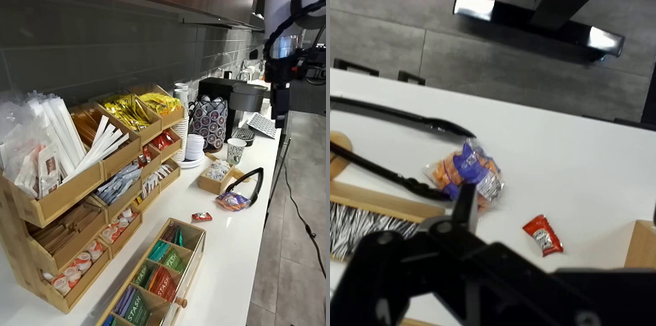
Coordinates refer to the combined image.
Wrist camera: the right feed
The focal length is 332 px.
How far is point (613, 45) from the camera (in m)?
1.311
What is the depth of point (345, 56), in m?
1.341
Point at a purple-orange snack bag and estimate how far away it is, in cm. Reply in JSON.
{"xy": [469, 170], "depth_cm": 47.6}
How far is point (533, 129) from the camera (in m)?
0.503
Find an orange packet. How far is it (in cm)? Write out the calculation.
Position in the image: (543, 235)
Endpoints: (531, 220), (556, 252)
Size in the image = √((556 − 531)² + (252 − 220)²) = 41 px
Real size ≈ 6.3 cm
Depth = focal length × real size ÷ size in the image = 332 × 6.3 ÷ 41 = 51.0 cm
